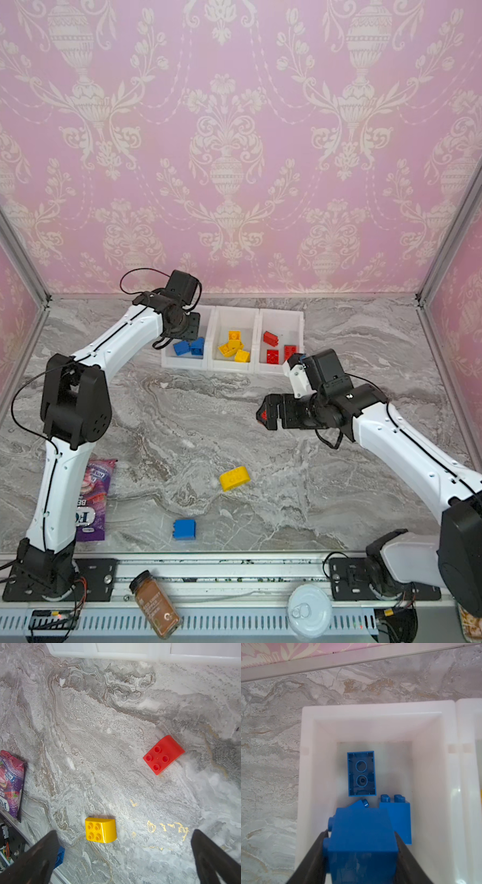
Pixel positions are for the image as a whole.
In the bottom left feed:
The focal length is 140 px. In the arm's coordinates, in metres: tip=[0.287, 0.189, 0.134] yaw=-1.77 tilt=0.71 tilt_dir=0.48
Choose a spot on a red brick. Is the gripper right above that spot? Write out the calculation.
Red brick: at (163, 754)
Spot straight below the gripper: (161, 801)
Offset right in the picture ≈ 0.009 m
Offset up in the picture ≈ 0.064 m
Picture right, in the arm's axes = (cos(yaw), sin(yaw)) = (cos(-1.77), sin(-1.77)) = (-0.198, -0.980)
Picture up, in the arm's axes = (-sin(yaw), cos(yaw)) = (0.980, -0.198)
Move = offset right × picture right + offset up × picture up = 0.009 × (-0.198, -0.980) + 0.064 × (0.980, -0.198) = (0.061, -0.021) m
Goal = tip + move = (0.287, 0.189) + (0.061, -0.021) = (0.348, 0.168) m
Distance to move = √(0.061² + (-0.021)²) = 0.065 m
Lined up (within 0.02 m)? 0.065 ≥ 0.02, so no
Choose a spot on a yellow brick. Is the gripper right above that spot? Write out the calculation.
Yellow brick: at (100, 830)
Spot straight below the gripper: (161, 801)
Offset right in the picture ≈ -0.098 m
Offset up in the picture ≈ -0.050 m
Picture right, in the arm's axes = (cos(yaw), sin(yaw)) = (cos(-1.77), sin(-1.77)) = (-0.198, -0.980)
Picture up, in the arm's axes = (-sin(yaw), cos(yaw)) = (0.980, -0.198)
Move = offset right × picture right + offset up × picture up = -0.098 × (-0.198, -0.980) + (-0.050) × (0.980, -0.198) = (-0.030, 0.106) m
Goal = tip + move = (0.287, 0.189) + (-0.030, 0.106) = (0.257, 0.295) m
Distance to move = √((-0.030)² + 0.106²) = 0.110 m
Lined up (within 0.02 m)? 0.110 ≥ 0.02, so no
